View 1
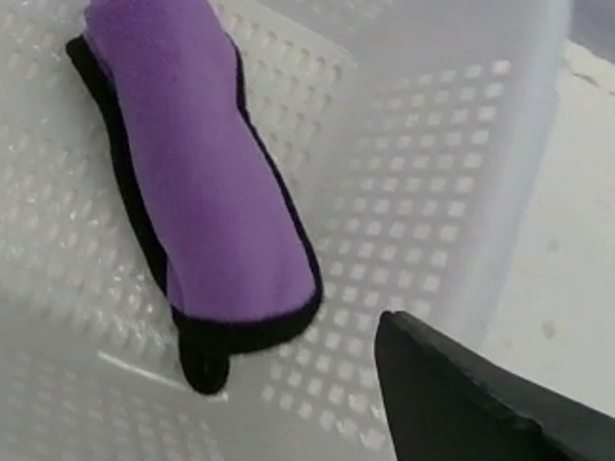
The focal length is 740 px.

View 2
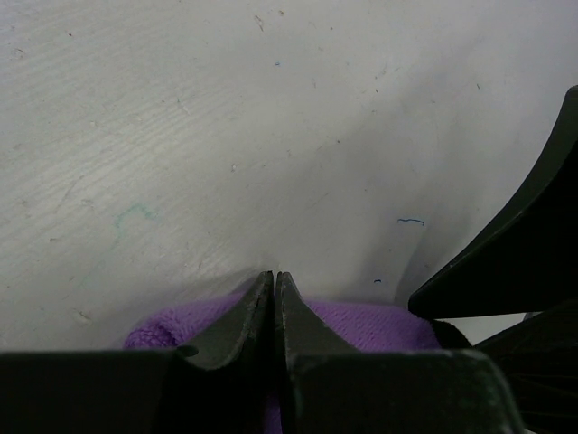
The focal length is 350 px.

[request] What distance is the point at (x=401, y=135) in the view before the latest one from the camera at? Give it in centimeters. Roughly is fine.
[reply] approx. 33 cm
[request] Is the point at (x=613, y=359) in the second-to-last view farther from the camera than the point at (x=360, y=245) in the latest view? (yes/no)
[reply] yes
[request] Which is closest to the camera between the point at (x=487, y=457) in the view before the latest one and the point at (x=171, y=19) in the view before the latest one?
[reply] the point at (x=487, y=457) in the view before the latest one
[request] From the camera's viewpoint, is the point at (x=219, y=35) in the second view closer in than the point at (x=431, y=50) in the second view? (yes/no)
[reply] yes
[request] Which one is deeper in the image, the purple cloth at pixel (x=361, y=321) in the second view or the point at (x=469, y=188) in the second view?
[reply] the point at (x=469, y=188) in the second view
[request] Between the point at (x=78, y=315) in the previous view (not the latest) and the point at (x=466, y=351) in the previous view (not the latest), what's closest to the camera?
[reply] the point at (x=466, y=351) in the previous view (not the latest)
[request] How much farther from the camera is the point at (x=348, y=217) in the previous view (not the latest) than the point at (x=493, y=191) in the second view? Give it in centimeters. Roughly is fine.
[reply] 8 cm
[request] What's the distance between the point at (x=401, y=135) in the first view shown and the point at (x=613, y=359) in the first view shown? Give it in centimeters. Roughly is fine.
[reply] approx. 20 cm
